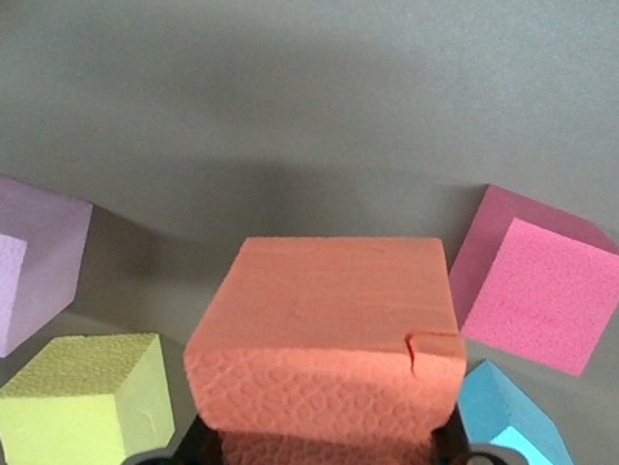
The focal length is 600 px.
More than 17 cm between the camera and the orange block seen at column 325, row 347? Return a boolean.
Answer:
False
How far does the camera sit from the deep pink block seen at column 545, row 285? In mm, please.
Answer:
Roughly 250 mm
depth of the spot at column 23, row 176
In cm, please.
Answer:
Roughly 32.7 cm
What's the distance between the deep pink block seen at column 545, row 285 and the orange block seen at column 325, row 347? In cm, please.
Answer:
Roughly 16.1 cm
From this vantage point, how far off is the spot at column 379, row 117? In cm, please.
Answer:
Roughly 29.4 cm
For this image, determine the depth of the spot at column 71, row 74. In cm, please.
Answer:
Roughly 30.6 cm
